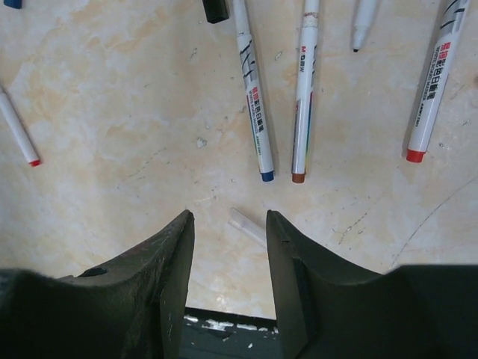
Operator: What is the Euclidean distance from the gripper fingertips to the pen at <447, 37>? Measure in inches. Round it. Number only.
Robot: 6
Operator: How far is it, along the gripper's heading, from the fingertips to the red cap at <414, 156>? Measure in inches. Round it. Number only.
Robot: 2
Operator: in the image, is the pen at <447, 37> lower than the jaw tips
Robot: no
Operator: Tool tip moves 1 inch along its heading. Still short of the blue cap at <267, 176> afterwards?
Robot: yes
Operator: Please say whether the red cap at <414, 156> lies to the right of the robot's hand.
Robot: yes
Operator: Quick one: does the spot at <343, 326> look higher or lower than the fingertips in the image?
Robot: lower
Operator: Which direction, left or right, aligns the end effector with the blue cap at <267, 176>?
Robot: right
